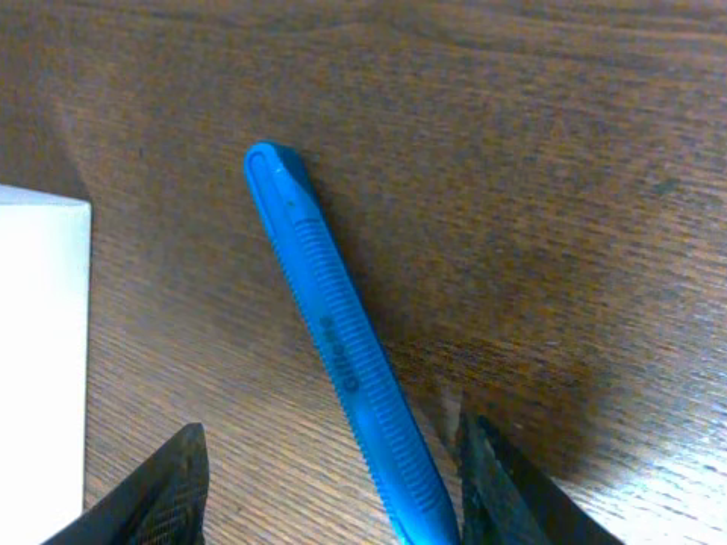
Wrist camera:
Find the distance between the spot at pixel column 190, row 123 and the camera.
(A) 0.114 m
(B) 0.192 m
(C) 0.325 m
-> A
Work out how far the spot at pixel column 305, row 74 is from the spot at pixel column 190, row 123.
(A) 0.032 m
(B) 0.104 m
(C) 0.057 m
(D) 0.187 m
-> A
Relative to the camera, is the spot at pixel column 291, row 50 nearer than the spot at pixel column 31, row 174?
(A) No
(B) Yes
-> B
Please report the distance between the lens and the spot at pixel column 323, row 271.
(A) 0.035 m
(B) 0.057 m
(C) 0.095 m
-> C
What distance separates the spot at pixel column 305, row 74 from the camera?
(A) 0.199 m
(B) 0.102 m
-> B
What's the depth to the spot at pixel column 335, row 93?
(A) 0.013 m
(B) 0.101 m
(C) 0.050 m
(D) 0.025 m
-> B
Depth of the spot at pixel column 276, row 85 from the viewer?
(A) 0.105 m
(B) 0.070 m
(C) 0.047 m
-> A
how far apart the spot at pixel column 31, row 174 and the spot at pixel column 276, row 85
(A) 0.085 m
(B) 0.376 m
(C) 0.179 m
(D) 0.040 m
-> A
